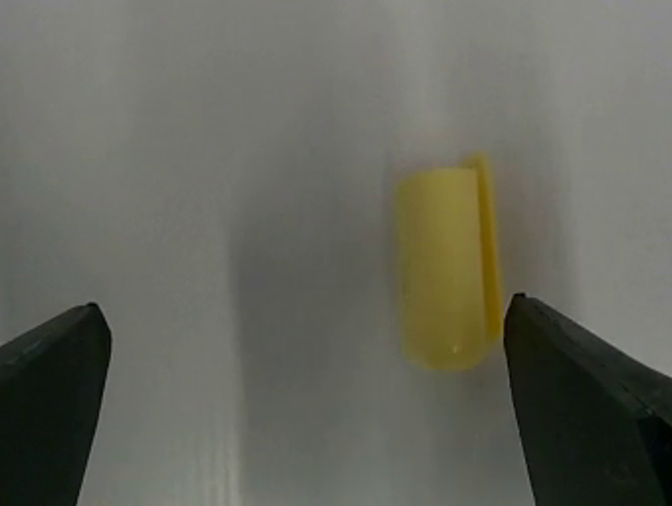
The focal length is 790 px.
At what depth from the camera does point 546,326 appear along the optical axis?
12.6 centimetres

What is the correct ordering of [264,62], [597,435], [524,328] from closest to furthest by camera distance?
[597,435] < [524,328] < [264,62]

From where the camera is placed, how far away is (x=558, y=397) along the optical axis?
0.117m

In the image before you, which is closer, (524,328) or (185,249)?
(524,328)

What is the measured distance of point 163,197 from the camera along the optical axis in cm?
19.7

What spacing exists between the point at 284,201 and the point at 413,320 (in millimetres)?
45

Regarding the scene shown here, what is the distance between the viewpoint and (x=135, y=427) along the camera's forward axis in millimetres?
193

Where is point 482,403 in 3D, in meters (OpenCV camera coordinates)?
(0.032, 0.033, 0.173)

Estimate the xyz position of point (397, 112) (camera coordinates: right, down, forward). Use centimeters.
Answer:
(1.4, -3.3, 18.4)

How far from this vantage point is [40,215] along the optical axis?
0.205m

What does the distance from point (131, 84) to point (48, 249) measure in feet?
0.158

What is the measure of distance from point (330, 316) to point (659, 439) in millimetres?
107

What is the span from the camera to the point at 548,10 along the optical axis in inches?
6.97

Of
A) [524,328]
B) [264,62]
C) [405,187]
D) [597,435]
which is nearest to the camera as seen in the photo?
[597,435]

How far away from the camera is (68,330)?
126 millimetres

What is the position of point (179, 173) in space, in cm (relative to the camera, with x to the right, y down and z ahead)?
(-3.9, -2.0, 19.6)

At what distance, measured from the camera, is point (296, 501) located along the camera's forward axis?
181mm

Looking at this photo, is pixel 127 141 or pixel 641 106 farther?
pixel 127 141

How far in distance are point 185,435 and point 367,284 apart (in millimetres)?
57

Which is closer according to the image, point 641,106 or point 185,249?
point 641,106

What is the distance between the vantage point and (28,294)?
204mm

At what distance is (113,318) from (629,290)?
0.122 meters

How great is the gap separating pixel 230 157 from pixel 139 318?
0.046m
